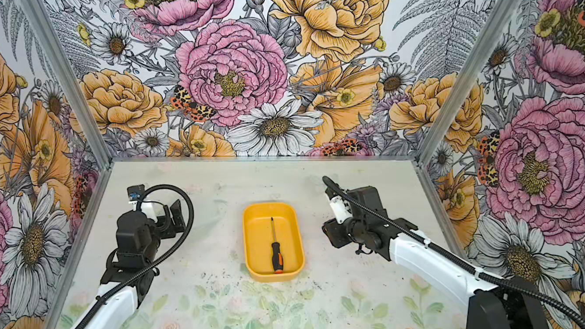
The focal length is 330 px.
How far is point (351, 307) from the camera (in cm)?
88.7
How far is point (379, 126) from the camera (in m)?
1.174
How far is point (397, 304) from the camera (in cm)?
89.6
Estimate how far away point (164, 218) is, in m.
0.750
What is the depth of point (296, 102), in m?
1.098
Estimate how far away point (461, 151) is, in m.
1.068
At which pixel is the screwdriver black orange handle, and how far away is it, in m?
(277, 264), 0.936 m
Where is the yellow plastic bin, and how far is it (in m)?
(259, 234), 1.044 m
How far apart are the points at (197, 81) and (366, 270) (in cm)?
76.2
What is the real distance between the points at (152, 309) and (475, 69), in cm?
113.6
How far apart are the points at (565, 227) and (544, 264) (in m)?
0.104
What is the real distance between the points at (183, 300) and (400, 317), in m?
0.573
